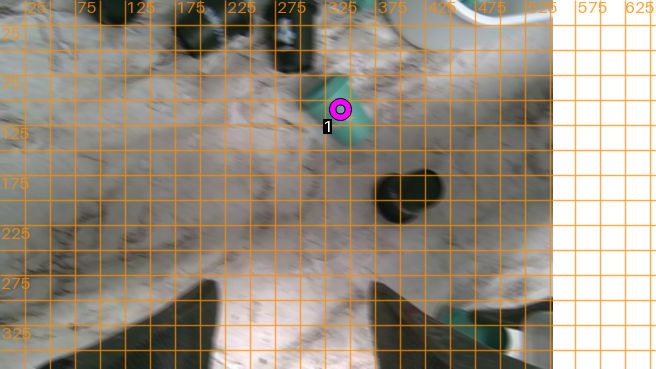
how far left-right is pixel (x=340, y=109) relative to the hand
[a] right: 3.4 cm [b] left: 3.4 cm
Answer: a
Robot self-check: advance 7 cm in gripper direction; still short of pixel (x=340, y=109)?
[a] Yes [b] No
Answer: a
